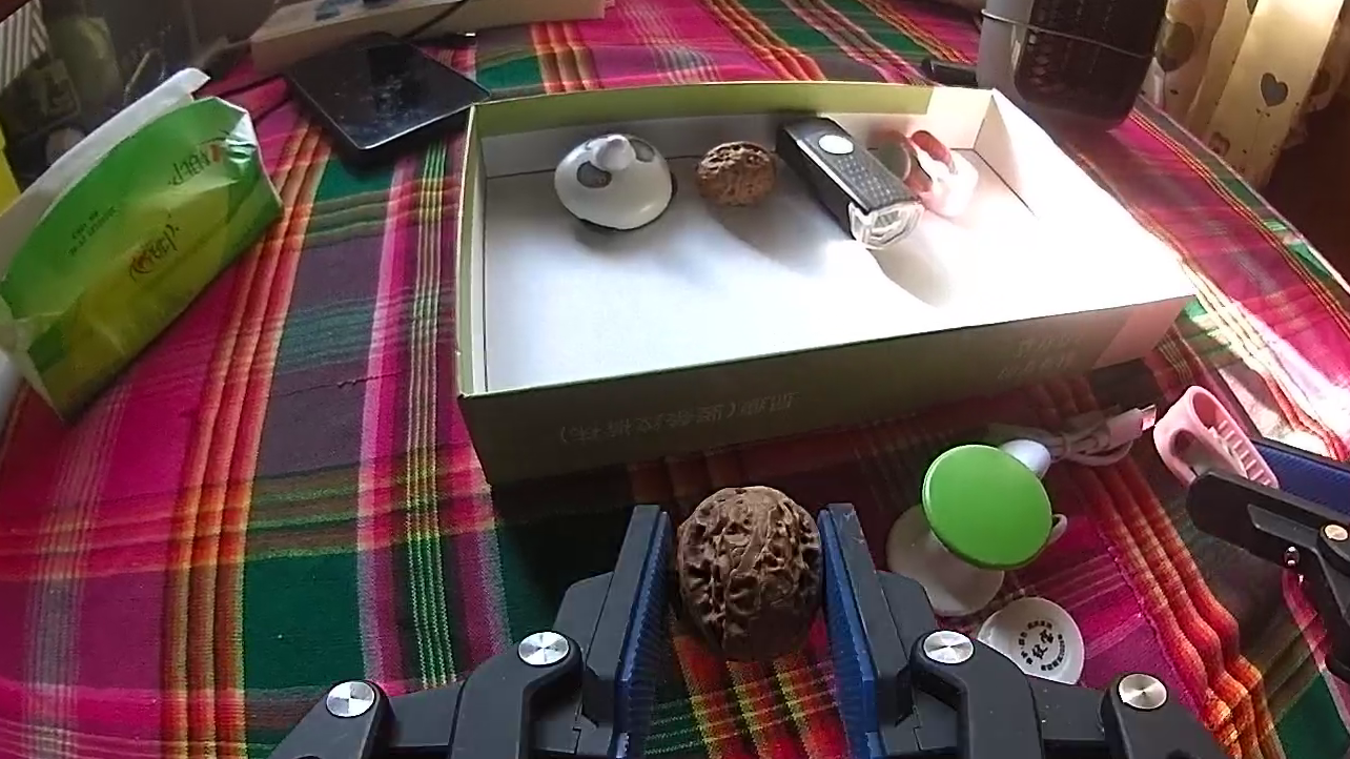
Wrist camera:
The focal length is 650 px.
Would you mind estimating how wide the white round gadget seen at 611,183 is? Reply in plain English.
I'd put it at 43 millimeters.
Find the depth of the white round gadget seen at 611,183. Reply in plain English.
220 millimeters or so.
